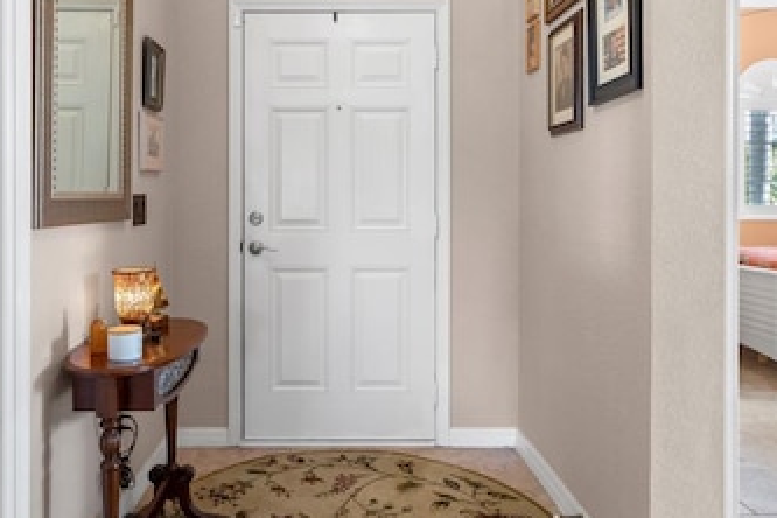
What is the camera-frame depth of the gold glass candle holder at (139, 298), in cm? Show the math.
Edge pixels: (153, 266), (153, 339)
Actual size across the line of sight ≈ 24.4 cm
Apparent size = 339 - 266 = 73 px
Focal length ≈ 670 px
Depth = focal length × actual size / apparent size = 670 × 24.4 / 73 = 223.9 cm
